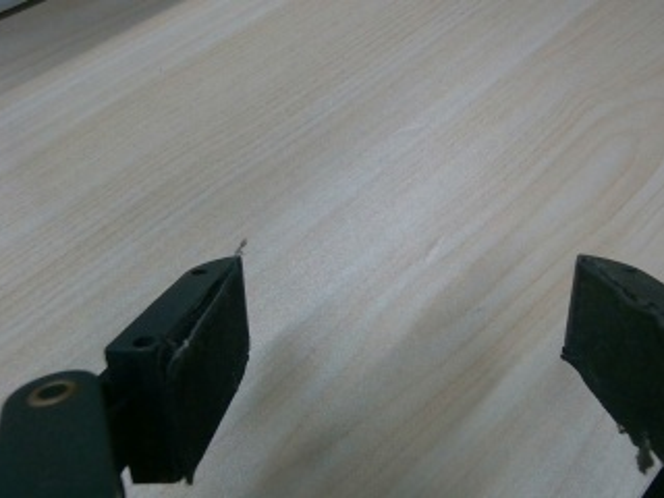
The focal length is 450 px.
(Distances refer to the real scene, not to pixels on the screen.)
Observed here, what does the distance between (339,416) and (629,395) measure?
68mm

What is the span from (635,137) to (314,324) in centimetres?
12.6

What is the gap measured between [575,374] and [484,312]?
2.9 cm

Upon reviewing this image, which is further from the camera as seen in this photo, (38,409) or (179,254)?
(179,254)

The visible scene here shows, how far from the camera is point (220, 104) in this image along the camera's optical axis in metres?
0.157

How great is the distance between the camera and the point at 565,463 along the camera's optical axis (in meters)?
0.108

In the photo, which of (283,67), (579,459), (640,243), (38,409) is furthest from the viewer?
(283,67)

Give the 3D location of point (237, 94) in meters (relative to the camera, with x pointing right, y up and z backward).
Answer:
(-0.032, 0.053, -0.158)

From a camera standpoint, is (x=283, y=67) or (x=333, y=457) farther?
(x=283, y=67)

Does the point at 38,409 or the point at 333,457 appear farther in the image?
the point at 333,457

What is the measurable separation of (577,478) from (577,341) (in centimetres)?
4.3

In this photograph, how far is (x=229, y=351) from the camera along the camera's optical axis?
0.288 feet

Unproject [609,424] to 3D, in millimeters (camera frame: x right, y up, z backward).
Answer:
(72, -46, -111)

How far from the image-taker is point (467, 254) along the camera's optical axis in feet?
0.431

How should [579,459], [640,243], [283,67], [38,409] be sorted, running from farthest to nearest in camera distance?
1. [283,67]
2. [640,243]
3. [579,459]
4. [38,409]

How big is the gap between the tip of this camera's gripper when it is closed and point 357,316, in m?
0.022

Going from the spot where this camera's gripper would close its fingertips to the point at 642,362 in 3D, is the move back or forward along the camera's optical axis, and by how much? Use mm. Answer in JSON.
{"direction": "back", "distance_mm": 44}

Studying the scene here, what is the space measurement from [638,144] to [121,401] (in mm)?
166

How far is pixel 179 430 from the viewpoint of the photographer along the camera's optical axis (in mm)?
68

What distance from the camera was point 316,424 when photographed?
0.376 feet

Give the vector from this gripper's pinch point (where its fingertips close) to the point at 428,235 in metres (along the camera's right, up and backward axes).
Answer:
(0.009, 0.012, -0.022)

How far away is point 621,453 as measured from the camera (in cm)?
10.8

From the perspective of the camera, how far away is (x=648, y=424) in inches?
2.65

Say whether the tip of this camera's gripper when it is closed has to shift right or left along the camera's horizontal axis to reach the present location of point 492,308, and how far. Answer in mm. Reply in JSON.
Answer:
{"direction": "right", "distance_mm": 26}

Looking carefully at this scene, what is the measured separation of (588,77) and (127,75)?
0.165m

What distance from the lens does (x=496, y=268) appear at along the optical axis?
12.9 cm

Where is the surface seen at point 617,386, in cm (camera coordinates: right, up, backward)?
(5.1, -2.5, -7.5)
